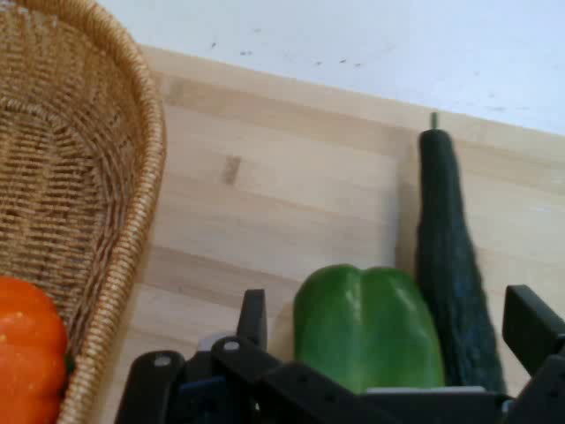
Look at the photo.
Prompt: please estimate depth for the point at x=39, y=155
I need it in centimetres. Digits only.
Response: 32.4

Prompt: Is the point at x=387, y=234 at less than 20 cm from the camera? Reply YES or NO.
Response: NO

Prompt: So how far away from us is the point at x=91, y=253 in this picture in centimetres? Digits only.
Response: 29.6

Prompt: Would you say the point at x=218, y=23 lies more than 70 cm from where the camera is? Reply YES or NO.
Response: NO

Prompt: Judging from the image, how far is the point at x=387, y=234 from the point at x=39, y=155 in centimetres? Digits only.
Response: 21.3

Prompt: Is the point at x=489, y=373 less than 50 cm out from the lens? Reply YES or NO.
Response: YES

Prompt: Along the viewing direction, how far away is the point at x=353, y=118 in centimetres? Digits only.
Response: 34.6

